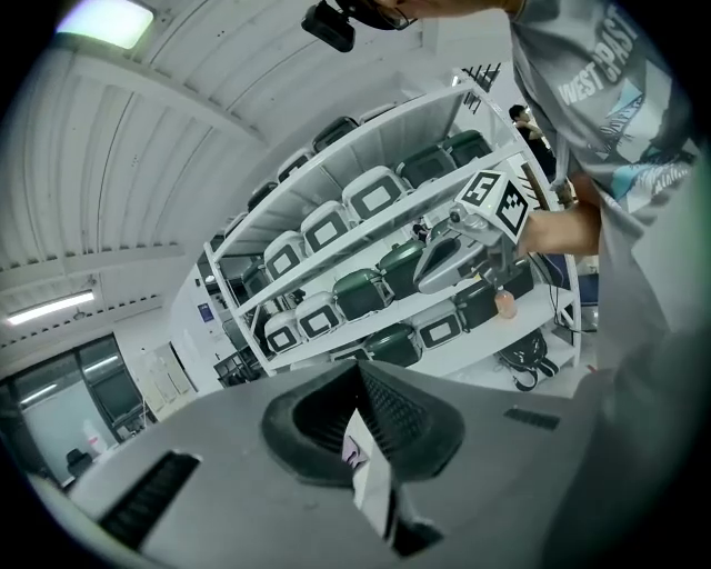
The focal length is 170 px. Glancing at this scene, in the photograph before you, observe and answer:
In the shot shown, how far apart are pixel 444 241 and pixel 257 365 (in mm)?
4522

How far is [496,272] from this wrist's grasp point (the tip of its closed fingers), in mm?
225

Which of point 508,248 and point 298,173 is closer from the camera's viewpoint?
point 508,248

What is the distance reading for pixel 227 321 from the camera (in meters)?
3.824

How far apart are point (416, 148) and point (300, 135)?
1.220m

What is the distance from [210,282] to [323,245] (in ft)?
16.960

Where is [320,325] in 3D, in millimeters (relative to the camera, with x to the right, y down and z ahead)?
(-225, 266, 1014)

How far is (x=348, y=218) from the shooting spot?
2.794 ft

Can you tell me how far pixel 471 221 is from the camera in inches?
7.67

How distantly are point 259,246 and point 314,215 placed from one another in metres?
0.715

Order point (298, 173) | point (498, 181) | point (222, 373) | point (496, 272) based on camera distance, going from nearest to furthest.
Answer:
point (498, 181) → point (496, 272) → point (298, 173) → point (222, 373)

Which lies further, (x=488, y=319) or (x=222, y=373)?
(x=222, y=373)

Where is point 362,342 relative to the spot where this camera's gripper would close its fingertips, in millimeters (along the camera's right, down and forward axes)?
(32, 358, 990)

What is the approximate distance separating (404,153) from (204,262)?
593.1 cm

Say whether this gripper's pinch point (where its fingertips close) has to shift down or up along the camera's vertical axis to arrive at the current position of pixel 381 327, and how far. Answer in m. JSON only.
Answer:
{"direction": "down", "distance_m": 0.163}

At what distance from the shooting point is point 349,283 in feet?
3.005

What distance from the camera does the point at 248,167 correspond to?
1.331 meters

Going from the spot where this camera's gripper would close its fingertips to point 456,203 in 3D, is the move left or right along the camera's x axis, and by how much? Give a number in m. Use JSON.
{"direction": "right", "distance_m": 0.141}

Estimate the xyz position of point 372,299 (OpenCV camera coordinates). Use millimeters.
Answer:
(86, 94, 905)

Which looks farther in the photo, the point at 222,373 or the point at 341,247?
the point at 222,373

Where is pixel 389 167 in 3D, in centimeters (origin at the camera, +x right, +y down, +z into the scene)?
(24.6, -87.3, 112.0)

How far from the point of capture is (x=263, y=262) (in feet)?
3.419

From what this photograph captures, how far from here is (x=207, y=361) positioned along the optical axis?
265.2 cm

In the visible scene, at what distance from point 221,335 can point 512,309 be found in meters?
5.131

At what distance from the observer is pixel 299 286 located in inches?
58.17

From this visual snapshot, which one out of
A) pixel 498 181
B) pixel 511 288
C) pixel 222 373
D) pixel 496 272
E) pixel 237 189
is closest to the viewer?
pixel 498 181

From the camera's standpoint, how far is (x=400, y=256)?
83.4 centimetres
